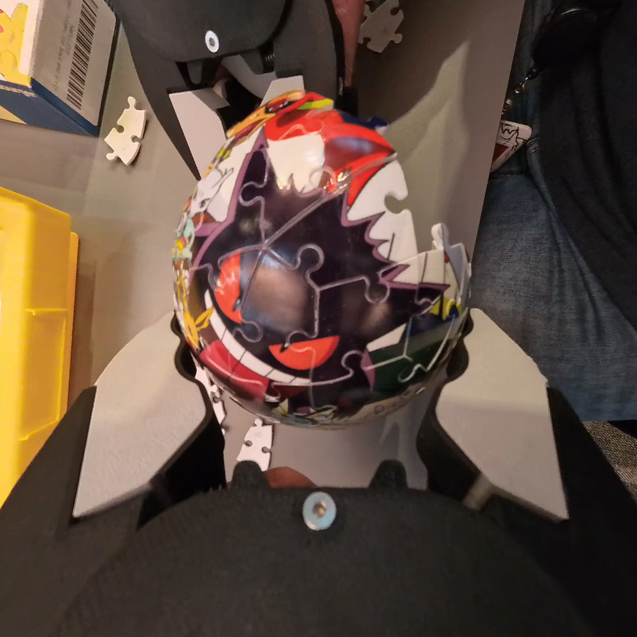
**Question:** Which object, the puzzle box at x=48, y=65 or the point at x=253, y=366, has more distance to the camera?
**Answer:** the puzzle box at x=48, y=65

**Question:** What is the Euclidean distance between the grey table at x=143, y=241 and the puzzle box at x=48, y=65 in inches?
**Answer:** 4.1 inches

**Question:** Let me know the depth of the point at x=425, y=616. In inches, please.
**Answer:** 1.5 inches

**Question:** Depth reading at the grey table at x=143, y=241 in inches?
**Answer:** 8.1 inches

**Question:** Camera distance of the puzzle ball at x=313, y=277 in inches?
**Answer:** 2.6 inches

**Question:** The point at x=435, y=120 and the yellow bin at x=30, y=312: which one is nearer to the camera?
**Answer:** the yellow bin at x=30, y=312

